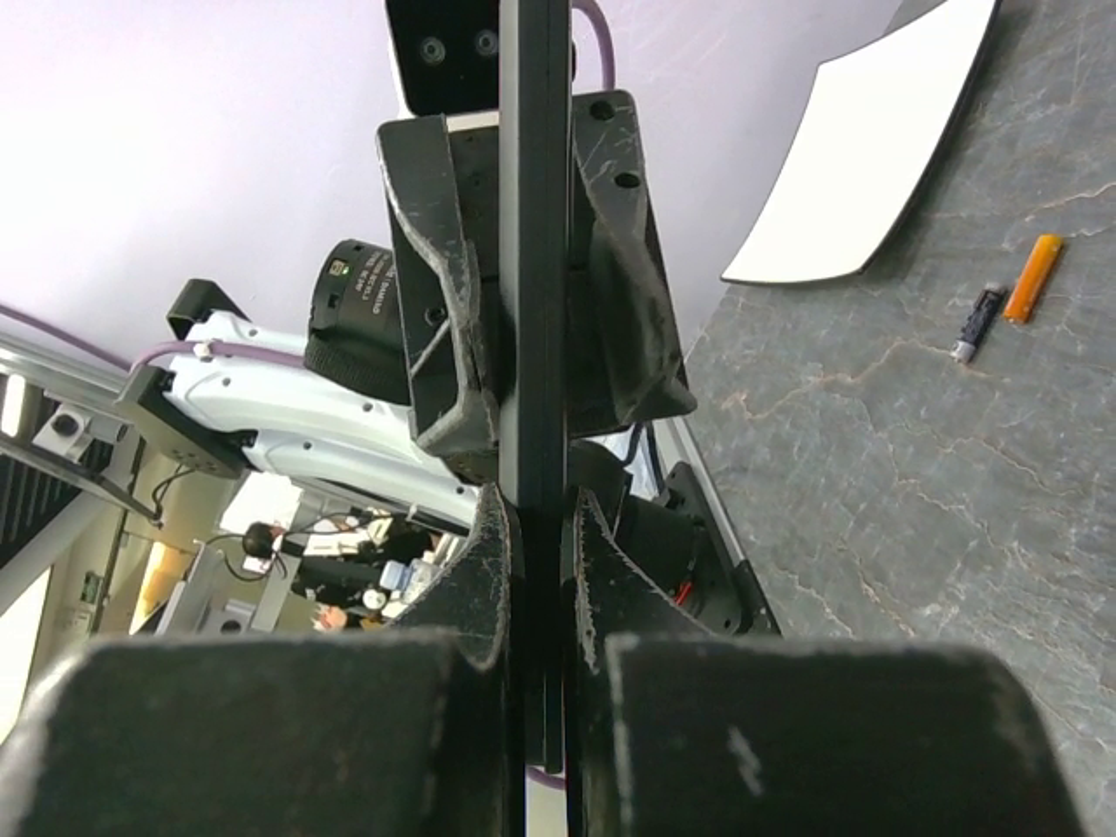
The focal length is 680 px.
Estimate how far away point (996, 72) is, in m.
0.417
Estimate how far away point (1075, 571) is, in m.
0.262
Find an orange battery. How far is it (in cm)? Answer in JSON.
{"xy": [1048, 244], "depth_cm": 32.2}
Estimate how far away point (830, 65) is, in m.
0.590
